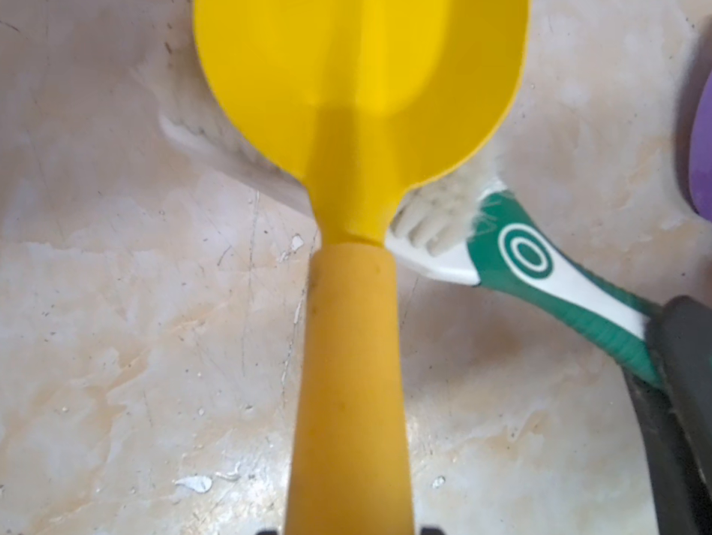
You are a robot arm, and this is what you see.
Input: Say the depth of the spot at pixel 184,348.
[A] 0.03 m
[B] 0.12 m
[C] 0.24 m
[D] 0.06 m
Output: [C] 0.24 m
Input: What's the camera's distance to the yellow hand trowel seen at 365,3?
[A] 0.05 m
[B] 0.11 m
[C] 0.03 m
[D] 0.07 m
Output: [B] 0.11 m
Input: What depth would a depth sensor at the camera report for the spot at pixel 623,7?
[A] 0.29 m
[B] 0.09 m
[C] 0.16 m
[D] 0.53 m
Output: [A] 0.29 m
